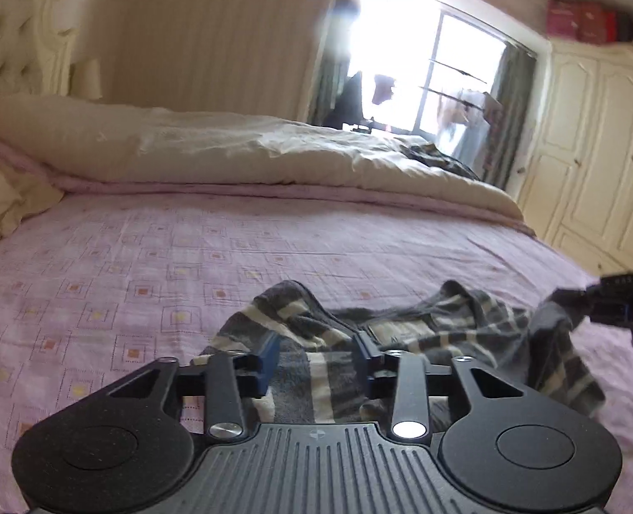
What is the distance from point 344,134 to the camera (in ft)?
4.459

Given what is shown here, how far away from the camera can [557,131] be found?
1.640m

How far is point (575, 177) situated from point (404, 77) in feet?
5.375

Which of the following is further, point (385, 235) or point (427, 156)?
point (427, 156)

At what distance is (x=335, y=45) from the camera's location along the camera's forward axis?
2.080m

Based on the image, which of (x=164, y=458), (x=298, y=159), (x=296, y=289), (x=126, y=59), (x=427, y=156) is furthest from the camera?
(x=126, y=59)

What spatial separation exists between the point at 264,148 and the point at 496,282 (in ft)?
1.800

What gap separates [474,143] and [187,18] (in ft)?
7.775

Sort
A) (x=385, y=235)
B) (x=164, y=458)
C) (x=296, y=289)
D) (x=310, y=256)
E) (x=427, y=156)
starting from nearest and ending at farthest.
(x=164, y=458) < (x=296, y=289) < (x=310, y=256) < (x=385, y=235) < (x=427, y=156)

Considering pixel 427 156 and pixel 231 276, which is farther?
pixel 427 156

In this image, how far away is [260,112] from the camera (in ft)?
6.442

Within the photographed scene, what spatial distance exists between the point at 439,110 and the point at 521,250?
7.287ft

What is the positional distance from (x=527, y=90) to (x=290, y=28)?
231.9 centimetres

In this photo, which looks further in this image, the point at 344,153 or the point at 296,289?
the point at 344,153

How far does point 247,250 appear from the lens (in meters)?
0.415

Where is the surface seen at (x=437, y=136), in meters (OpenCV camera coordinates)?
(1.081, -1.084, 2.485)

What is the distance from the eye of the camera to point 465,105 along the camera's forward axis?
2159 mm

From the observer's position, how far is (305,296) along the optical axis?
1.018 feet

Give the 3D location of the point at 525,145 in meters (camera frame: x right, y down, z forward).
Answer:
(2.009, -1.097, 2.366)

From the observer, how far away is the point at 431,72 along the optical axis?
231.2 centimetres

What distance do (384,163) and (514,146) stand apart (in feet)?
8.546

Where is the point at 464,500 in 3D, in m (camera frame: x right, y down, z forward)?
(0.026, 0.042, 0.037)

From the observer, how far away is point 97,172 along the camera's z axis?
0.502 m
